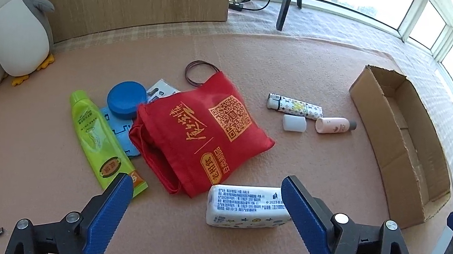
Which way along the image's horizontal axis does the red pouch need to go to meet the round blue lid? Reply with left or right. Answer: Left
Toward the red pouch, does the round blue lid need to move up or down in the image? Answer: Down
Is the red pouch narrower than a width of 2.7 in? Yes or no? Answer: No
